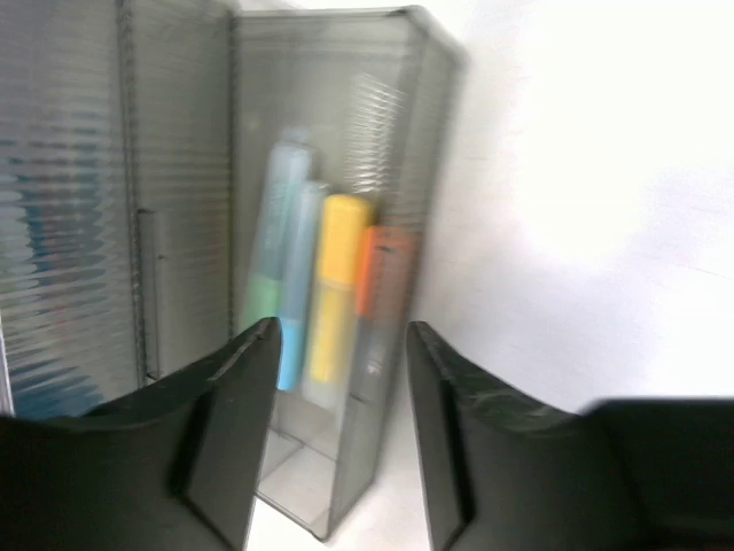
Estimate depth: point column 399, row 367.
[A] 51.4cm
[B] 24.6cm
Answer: [B] 24.6cm
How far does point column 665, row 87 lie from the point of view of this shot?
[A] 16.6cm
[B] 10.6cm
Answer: [A] 16.6cm
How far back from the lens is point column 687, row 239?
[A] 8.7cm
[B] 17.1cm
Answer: [B] 17.1cm
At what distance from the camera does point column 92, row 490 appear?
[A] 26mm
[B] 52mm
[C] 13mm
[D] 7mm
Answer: [B] 52mm
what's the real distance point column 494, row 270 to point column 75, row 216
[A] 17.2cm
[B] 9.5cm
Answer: [A] 17.2cm
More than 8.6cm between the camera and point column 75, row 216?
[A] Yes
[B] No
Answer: [A] Yes
